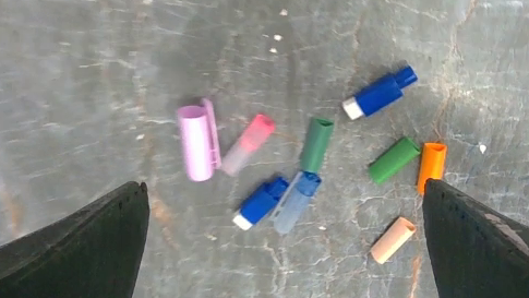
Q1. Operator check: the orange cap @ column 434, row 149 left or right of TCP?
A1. The answer is right.

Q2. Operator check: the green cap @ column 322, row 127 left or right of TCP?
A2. The answer is right.

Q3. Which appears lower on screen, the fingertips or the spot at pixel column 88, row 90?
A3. The fingertips are lower in the picture.

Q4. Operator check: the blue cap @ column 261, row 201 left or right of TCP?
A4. The answer is left.

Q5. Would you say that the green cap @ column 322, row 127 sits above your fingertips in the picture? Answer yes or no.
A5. Yes.

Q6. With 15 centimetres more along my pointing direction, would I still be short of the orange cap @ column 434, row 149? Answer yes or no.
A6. No.

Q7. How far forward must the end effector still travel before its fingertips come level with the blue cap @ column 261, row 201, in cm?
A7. About 6.6 centimetres.

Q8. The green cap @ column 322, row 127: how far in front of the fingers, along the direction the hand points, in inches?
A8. I'd say 3.4 inches.

